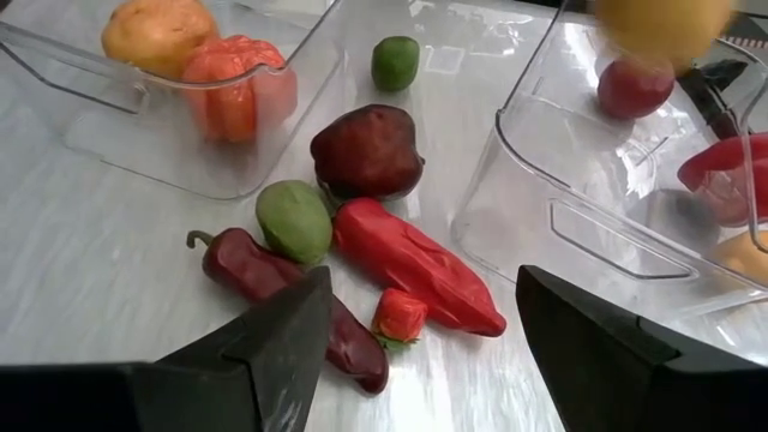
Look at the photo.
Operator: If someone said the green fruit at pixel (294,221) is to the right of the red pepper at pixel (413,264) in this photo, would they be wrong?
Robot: yes
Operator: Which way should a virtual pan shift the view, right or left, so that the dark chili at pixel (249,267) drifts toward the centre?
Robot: left
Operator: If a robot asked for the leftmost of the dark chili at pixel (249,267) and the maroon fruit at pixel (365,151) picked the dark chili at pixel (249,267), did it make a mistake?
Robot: no
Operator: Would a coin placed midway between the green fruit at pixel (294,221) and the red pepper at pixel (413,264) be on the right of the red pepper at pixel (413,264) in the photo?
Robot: no
